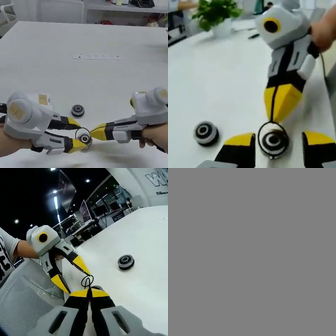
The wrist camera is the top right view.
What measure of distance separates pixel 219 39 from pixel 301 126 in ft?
2.51

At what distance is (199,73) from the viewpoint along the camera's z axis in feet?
1.26

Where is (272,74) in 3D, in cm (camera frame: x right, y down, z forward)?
(3.2, -1.5, 18.8)

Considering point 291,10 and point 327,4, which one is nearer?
point 291,10

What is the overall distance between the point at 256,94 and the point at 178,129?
183 mm

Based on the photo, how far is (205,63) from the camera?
17.51 inches

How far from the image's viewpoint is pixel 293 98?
141mm

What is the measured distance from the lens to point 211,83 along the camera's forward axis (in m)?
0.32

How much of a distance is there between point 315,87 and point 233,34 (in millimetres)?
748

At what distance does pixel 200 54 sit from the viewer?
21.78 inches

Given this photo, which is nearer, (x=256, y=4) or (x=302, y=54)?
(x=302, y=54)

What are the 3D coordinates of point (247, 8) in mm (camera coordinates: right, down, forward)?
(-346, -3201, 4587)

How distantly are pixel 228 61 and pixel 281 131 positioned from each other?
1.091 ft

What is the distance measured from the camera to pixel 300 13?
0.16m

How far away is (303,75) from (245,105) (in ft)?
0.44

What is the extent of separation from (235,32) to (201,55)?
473 millimetres

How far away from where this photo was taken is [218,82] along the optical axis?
32.4cm

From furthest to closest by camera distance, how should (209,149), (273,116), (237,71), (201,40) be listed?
(201,40) > (237,71) > (209,149) > (273,116)

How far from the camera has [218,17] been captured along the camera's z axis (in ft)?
2.28

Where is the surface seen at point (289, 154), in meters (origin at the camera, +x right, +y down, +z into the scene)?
(0.047, 0.099, 0.144)

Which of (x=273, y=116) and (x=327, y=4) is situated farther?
(x=327, y=4)

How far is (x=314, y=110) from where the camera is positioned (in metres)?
0.20

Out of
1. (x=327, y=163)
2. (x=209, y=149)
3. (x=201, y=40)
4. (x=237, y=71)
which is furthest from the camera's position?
(x=201, y=40)
